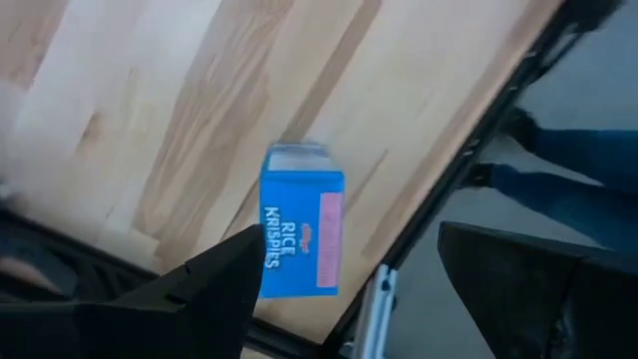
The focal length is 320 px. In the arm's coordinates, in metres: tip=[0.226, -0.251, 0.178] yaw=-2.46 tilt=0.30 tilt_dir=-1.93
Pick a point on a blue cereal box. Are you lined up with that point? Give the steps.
Blue cereal box: at (302, 176)
Going straight down, the gripper lands at: (316, 201)
Gap right in the picture ≈ -0.006 m
Gap up in the picture ≈ 0.013 m
Picture right, in the arm's axes = (cos(yaw), sin(yaw)) = (cos(-2.46), sin(-2.46)) = (-0.777, -0.630)
Picture up, in the arm's axes = (-sin(yaw), cos(yaw)) = (0.630, -0.777)
Move = gap right * picture right + gap up * picture up = -0.006 * (-0.777, -0.630) + 0.013 * (0.630, -0.777) = (0.013, -0.006) m
Target = tip + move = (0.226, -0.251) + (0.013, -0.006) = (0.239, -0.257) m
Length of the move = sqrt(0.013^2 + (-0.006)^2) = 0.014 m
Lined up (within 0.02 m)? 0.014 < 0.02, so yes
